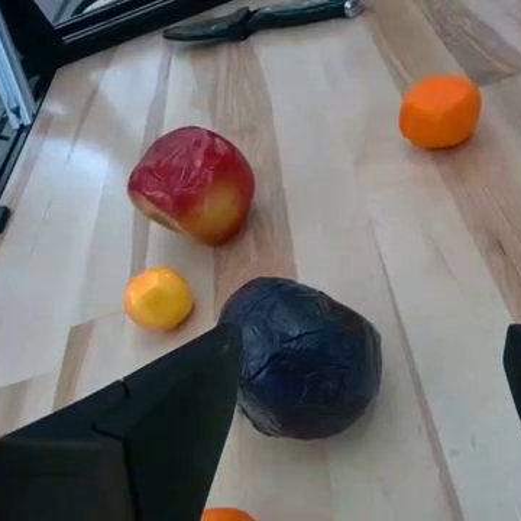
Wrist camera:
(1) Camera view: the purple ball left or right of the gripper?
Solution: To grasp the purple ball, the jaws have to slide left.
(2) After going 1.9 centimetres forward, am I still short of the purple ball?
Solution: yes
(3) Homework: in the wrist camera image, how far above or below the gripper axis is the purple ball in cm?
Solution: The up/down offset of the purple ball from the tool axis, in the end effector's frame, is 2.6 centimetres down.
